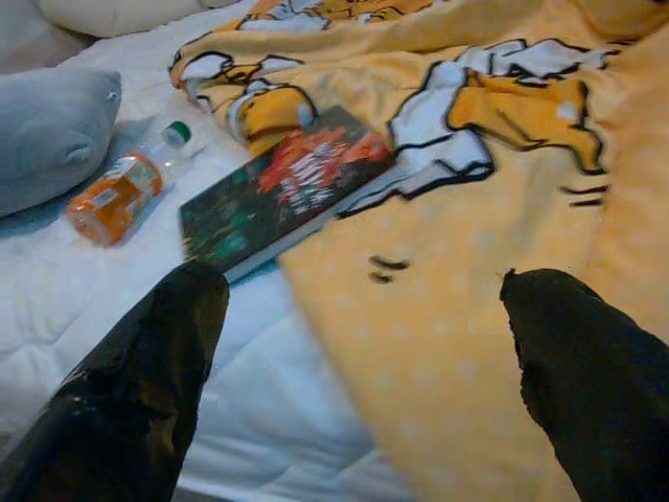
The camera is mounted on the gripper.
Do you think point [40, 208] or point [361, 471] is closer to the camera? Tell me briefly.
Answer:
Closer: point [361, 471]
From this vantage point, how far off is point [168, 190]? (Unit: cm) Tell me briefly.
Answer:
Close to 47.5cm.
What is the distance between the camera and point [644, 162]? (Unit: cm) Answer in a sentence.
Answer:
The depth is 24.1cm.
